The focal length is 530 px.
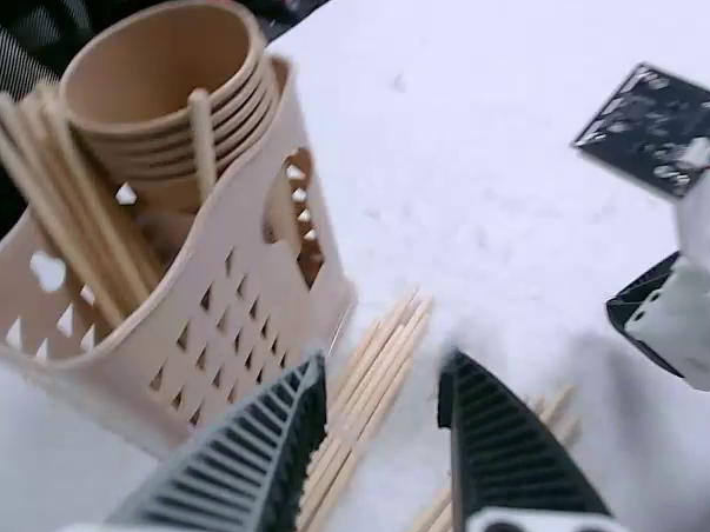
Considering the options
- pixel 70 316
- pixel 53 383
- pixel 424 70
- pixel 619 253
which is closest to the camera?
pixel 53 383

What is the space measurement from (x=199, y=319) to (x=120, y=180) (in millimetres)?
58

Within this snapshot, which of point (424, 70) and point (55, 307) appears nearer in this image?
point (55, 307)

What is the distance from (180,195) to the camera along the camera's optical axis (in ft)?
0.632

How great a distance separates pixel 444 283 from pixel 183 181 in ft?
0.569

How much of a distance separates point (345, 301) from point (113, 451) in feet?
0.497

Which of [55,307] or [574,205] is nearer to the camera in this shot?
[55,307]

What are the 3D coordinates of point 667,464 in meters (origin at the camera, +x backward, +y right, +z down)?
(-0.248, 0.142, 0.090)

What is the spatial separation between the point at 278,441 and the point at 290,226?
0.496 ft

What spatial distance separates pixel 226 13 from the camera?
0.654ft

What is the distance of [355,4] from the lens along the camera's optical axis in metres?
0.489

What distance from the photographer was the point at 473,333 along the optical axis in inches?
11.48

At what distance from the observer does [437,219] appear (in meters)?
0.339

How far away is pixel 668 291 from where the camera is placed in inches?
8.14

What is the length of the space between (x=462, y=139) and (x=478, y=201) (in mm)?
59

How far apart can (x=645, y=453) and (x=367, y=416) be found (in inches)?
5.16

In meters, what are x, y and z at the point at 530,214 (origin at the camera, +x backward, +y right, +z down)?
(-0.326, 0.106, -0.031)

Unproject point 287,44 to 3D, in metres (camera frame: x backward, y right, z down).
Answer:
(-0.472, -0.060, -0.197)

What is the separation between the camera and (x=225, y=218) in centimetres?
18.6

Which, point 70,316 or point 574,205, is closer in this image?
point 70,316

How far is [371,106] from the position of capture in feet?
1.350

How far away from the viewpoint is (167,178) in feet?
0.609

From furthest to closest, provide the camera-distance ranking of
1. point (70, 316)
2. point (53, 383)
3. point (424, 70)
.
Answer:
point (424, 70) > point (70, 316) > point (53, 383)
